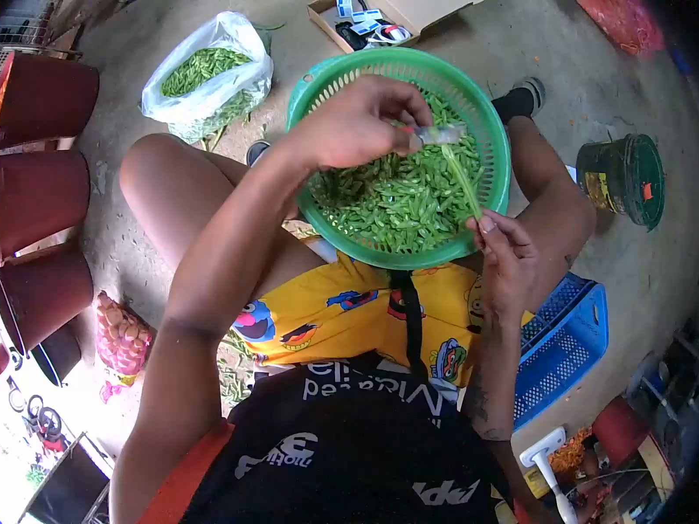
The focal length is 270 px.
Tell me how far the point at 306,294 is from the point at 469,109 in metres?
0.376

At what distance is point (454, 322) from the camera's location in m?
0.378

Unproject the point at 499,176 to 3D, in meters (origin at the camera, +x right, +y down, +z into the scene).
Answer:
(0.219, -0.123, 0.332)

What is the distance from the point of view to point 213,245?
0.757ft

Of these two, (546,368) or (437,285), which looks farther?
(546,368)

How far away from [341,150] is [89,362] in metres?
2.041

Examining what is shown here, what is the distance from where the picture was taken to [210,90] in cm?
49.2

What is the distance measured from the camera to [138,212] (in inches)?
10.15

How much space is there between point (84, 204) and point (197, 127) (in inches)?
32.64

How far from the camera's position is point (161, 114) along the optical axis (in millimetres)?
505

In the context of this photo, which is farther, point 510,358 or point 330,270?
point 330,270

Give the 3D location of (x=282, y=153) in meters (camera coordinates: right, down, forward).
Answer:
(-0.054, -0.090, 0.205)

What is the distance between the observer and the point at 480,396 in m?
0.311

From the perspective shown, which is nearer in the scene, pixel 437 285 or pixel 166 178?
pixel 166 178

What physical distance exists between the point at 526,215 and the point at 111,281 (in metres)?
1.449

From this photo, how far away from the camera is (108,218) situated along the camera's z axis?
2.491 ft

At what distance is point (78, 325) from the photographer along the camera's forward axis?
0.956 metres

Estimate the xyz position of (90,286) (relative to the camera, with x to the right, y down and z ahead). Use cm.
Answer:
(-128.7, 11.6, 86.8)

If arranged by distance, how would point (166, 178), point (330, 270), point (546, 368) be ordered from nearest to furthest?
point (166, 178)
point (330, 270)
point (546, 368)

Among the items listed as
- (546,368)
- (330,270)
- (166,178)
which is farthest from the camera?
(546,368)

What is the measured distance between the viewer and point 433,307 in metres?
0.402

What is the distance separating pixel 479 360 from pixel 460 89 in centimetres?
38.9

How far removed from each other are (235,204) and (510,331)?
327 millimetres
